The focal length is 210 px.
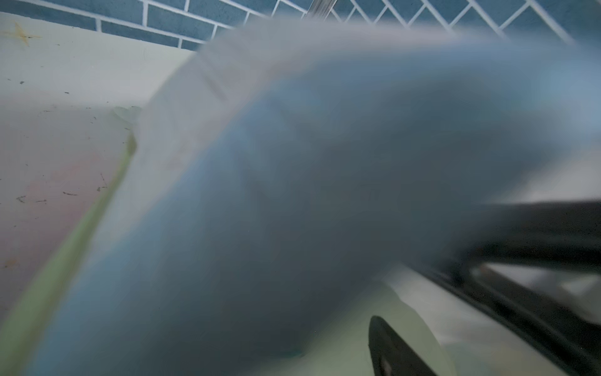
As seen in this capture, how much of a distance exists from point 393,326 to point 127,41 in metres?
0.565

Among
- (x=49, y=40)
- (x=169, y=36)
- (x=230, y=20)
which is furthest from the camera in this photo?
(x=230, y=20)

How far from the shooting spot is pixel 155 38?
0.379 metres

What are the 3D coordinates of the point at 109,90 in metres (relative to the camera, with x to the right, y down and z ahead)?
(-0.250, -0.148, 0.288)

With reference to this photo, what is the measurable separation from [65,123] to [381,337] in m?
0.359

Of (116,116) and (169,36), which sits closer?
(116,116)

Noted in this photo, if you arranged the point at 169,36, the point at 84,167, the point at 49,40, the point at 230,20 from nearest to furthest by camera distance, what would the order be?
the point at 84,167, the point at 49,40, the point at 169,36, the point at 230,20

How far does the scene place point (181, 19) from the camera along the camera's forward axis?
1.250ft

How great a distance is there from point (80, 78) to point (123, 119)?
0.227 ft

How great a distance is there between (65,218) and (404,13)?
2.065 feet

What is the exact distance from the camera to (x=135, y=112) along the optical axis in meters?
0.293

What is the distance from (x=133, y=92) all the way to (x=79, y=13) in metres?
0.129

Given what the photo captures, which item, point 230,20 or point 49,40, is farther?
point 230,20

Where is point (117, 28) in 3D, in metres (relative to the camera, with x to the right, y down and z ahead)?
(-0.281, -0.268, 0.340)

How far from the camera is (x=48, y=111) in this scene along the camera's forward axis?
0.237 m

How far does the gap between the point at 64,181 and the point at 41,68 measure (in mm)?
151

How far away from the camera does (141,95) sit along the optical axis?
1.019ft

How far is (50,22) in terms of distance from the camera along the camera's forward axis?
0.293 m

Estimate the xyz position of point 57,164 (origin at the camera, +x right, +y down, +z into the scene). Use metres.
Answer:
(-0.245, -0.041, 0.220)

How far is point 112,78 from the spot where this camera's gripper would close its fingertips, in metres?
0.392

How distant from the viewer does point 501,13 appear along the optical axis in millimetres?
349

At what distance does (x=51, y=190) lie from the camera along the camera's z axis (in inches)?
8.15

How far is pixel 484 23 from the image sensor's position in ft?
1.196

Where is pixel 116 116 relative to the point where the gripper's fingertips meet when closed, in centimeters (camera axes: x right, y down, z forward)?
(-23.1, -16.1, 18.3)

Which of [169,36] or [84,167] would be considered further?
[169,36]
